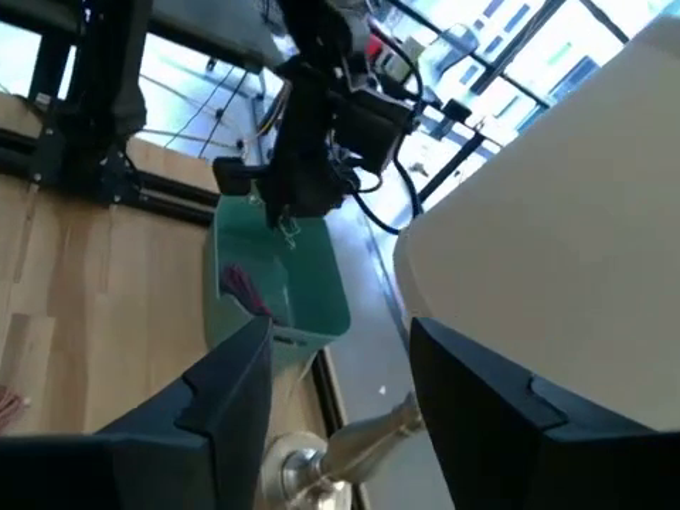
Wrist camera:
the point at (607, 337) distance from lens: 24.2 cm
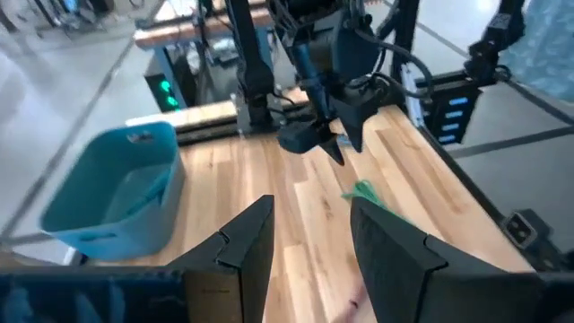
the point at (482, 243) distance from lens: 47.0 cm
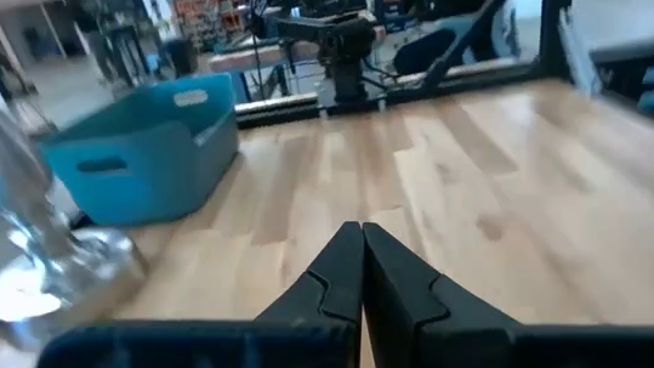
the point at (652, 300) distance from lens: 26.6 cm
